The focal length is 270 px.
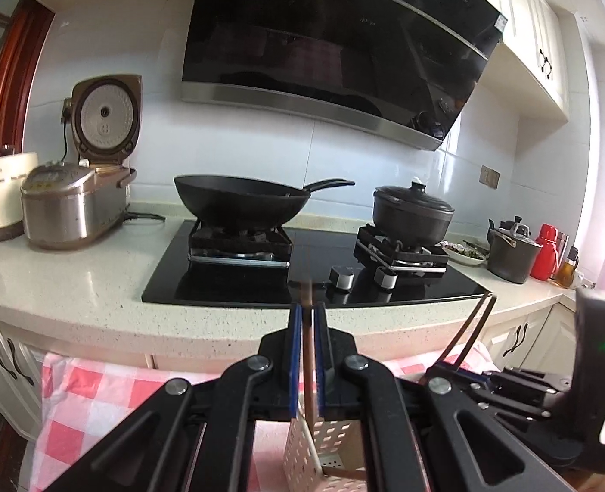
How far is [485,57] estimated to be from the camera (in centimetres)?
55.9

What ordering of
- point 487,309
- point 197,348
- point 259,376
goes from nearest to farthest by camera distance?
point 259,376
point 487,309
point 197,348

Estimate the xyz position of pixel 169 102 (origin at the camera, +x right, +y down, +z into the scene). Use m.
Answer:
(-0.424, -0.456, 0.682)

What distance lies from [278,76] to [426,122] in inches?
20.45

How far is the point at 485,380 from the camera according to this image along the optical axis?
15.2 centimetres

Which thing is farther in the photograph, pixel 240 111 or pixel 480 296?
pixel 240 111

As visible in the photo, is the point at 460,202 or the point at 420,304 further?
the point at 460,202

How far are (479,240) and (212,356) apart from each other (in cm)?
136.2

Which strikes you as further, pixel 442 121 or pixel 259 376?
pixel 442 121

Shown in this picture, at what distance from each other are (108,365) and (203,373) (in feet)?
0.53

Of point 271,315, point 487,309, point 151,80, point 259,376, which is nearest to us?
point 259,376

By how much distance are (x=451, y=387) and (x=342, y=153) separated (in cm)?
91.1

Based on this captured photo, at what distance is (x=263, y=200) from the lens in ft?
1.53

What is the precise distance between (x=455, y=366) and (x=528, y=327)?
0.88 m

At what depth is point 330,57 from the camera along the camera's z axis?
0.59 m

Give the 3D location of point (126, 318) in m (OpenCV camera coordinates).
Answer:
(-0.247, 0.101, 0.304)

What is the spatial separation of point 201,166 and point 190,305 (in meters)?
0.56

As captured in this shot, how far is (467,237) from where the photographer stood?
117.0 cm

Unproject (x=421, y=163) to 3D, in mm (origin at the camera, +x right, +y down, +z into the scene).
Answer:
(489, -343, 985)

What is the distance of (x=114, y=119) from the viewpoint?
1.854 feet

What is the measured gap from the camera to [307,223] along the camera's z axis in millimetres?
917

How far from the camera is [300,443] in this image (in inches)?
6.57

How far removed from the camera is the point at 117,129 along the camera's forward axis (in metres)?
0.59
